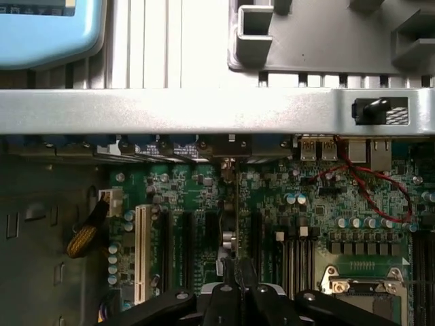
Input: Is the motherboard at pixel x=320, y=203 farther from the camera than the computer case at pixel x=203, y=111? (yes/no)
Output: yes
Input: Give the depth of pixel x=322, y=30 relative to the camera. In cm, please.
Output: 26.0
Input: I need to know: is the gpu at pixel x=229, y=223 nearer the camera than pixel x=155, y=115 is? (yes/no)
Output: no
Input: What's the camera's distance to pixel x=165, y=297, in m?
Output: 0.097
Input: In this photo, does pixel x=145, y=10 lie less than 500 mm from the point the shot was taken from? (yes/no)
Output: yes
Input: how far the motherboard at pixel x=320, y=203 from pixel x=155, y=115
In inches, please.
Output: 7.6
